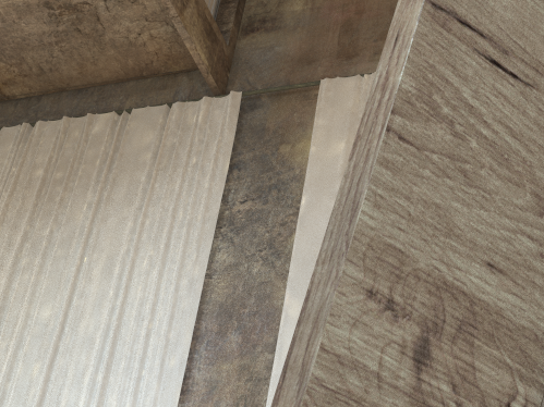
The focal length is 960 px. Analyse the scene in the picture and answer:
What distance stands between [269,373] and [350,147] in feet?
8.87

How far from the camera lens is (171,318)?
32.2ft

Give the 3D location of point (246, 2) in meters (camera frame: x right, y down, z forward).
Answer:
(-0.33, -2.60, 12.82)

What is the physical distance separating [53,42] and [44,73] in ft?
2.06

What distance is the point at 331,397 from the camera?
1.39ft

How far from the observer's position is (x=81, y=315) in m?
10.3

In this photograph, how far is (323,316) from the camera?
0.43 m

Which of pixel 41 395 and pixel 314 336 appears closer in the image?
pixel 314 336

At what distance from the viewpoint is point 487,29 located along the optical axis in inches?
20.5

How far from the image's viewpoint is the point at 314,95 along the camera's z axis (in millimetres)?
11327

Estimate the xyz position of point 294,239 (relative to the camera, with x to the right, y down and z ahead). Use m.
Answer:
(0.24, 0.38, 9.90)

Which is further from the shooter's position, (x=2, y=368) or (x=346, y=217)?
(x=2, y=368)

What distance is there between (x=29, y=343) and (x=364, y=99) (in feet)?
14.9

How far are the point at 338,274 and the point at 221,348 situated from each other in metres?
9.26

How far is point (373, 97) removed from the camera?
492 mm

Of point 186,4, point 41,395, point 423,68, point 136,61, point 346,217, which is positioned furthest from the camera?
point 136,61

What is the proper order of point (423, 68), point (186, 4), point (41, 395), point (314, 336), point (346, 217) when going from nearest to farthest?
point (314, 336) → point (346, 217) → point (423, 68) → point (41, 395) → point (186, 4)

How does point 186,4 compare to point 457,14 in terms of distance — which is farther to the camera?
point 186,4

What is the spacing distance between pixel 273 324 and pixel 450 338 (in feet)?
30.0

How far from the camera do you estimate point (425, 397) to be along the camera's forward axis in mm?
454

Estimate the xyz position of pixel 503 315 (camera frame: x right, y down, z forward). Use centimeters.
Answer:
(12, 6, 49)

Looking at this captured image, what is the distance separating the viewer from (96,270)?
34.8ft

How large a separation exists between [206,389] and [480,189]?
9053mm
